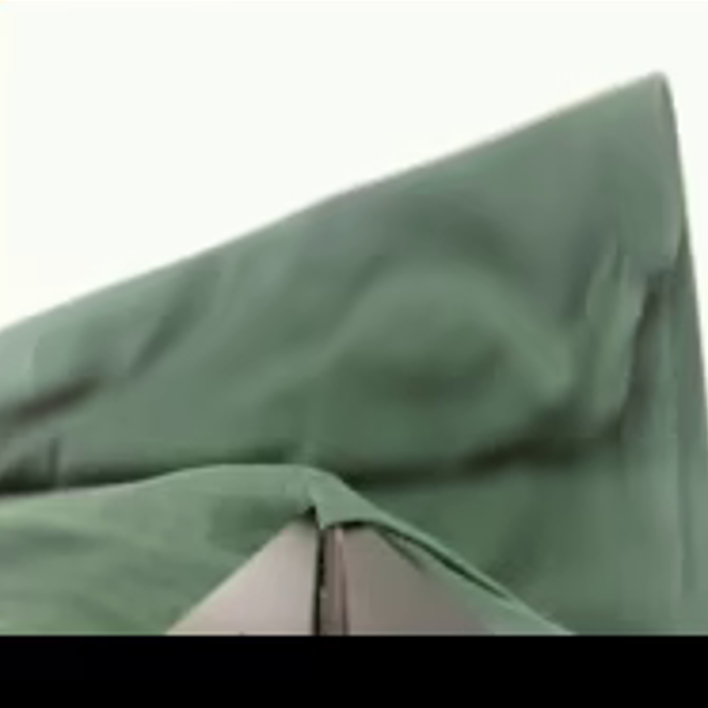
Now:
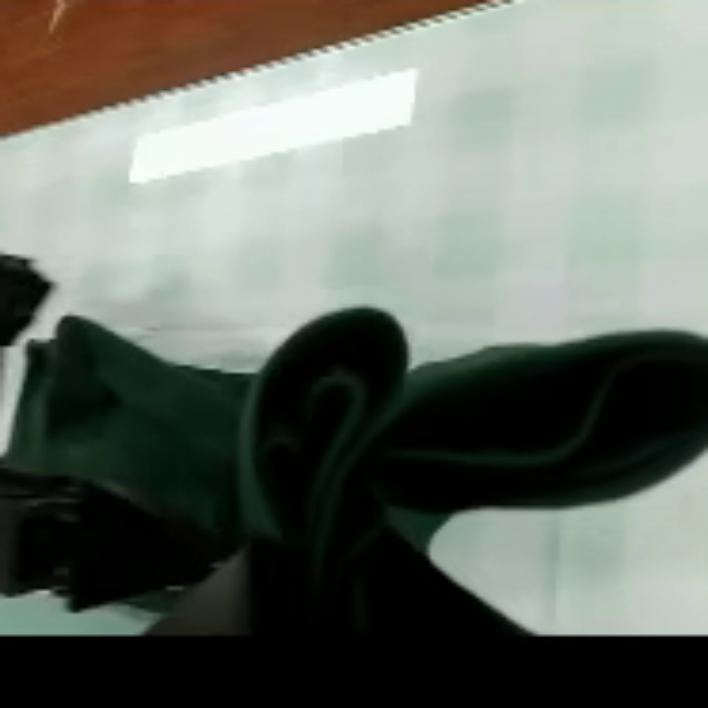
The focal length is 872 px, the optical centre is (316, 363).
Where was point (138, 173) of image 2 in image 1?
out of view
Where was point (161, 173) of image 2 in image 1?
out of view
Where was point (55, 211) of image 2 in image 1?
out of view
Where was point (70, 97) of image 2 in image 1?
out of view
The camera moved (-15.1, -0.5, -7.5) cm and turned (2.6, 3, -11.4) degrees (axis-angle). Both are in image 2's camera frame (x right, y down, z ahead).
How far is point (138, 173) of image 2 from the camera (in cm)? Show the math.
In image 1: out of view, so can't triangulate
Depth by eye ~ 68.1 cm
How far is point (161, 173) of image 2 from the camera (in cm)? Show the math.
In image 1: out of view, so can't triangulate
Depth by eye ~ 66.5 cm
